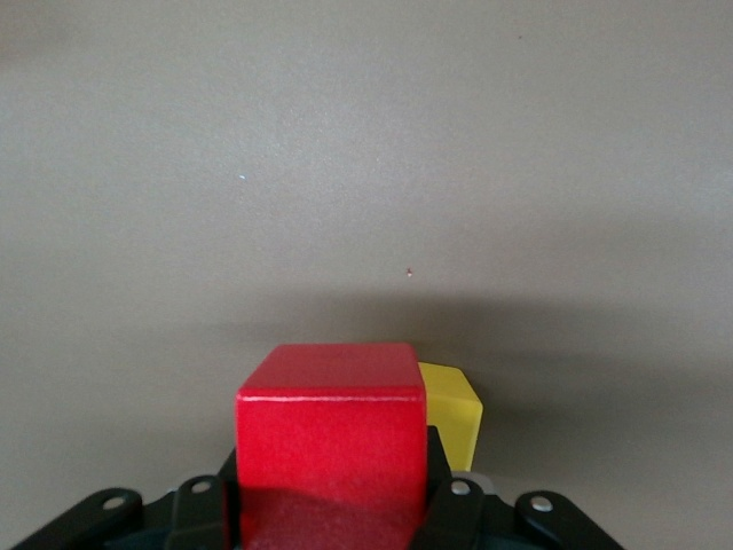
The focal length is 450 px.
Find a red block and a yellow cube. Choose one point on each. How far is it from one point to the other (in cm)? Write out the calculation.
Red block: at (332, 444), depth ≈ 11.6 cm
Yellow cube: at (454, 406), depth ≈ 18.2 cm
Gap across the image ≈ 4.5 cm
Depth gap = 18.2 − 11.6 = 6.6 cm
Distance = √(gap across the image² + depth gap²) = √(4.5² + 6.6²) = 8.0 cm
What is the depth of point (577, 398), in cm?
23.2
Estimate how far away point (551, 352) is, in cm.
22.9
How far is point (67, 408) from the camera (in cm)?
23.6
